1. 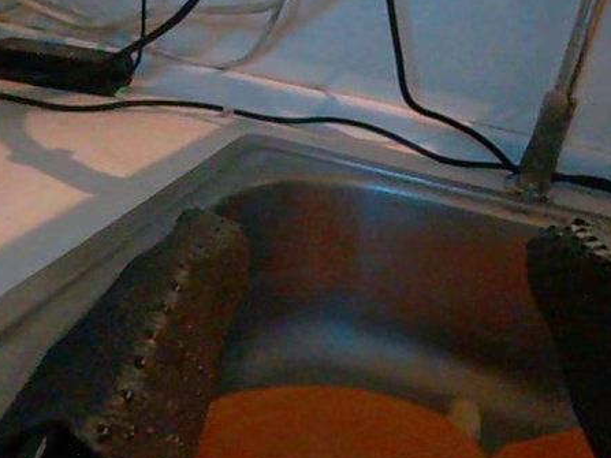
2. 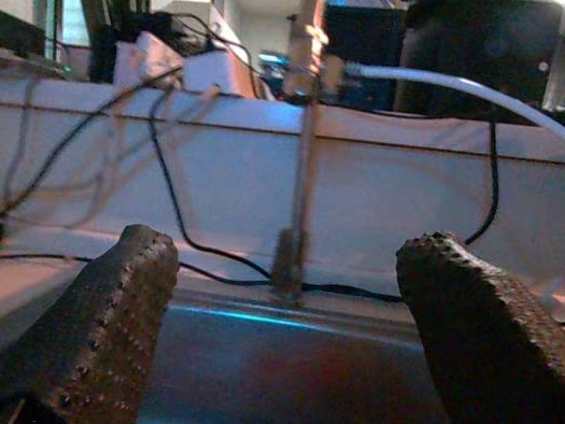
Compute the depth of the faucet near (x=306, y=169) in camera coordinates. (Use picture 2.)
It's 49 cm away.
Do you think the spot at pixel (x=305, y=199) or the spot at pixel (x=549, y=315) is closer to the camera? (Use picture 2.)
Looks like the spot at pixel (x=549, y=315).
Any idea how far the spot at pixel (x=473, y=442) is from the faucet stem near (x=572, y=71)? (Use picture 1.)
They're about 30 cm apart.
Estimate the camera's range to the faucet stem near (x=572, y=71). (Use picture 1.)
The camera is 41 cm from the faucet stem near (x=572, y=71).
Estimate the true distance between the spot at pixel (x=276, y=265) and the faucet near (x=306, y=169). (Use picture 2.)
Around 11 cm.
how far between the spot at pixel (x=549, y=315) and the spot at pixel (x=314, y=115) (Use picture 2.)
I'd say 42 cm.
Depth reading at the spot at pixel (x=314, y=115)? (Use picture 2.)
The camera is 47 cm from the spot at pixel (x=314, y=115).
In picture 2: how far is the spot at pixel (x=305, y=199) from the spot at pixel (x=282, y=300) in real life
Around 12 cm.
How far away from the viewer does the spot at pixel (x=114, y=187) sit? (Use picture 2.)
Estimated at 55 cm.
